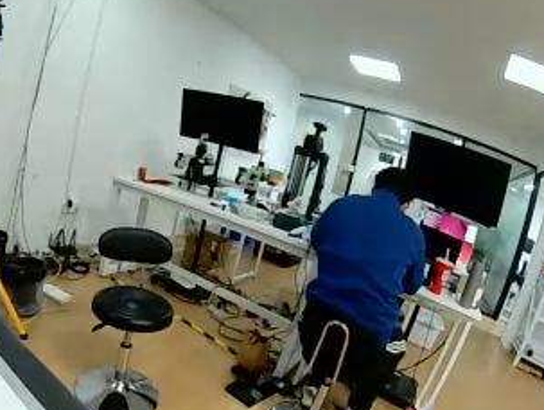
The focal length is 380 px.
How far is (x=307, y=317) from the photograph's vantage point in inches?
57.09

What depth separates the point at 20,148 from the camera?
227.2 cm

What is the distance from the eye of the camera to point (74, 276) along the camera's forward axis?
240.2cm

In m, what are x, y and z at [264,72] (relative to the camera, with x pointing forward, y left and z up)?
(4.999, 0.020, 1.806)

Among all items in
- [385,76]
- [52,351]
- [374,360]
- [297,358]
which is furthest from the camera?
[385,76]

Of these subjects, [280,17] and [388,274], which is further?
[280,17]

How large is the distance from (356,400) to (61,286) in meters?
1.95

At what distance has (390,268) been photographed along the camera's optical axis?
1349 mm

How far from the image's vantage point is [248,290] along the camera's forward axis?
3.28m

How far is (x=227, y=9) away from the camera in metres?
3.77

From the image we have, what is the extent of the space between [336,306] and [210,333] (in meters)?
1.16

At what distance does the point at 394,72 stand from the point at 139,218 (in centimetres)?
362.4

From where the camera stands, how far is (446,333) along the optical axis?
10.943 feet

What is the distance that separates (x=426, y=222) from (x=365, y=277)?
0.94 metres

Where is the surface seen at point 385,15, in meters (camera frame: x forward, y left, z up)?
(3.053, -1.119, 1.724)

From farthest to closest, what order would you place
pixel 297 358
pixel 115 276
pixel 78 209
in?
pixel 78 209, pixel 115 276, pixel 297 358

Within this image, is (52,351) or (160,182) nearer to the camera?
(52,351)

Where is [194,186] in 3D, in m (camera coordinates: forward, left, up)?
(2.753, 0.562, 0.142)

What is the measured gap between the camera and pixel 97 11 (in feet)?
8.49

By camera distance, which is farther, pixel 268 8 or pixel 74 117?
pixel 268 8

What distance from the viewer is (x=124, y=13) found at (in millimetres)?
2830

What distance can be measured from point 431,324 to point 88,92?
3.61 metres

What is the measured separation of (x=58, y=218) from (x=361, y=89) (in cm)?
470.6
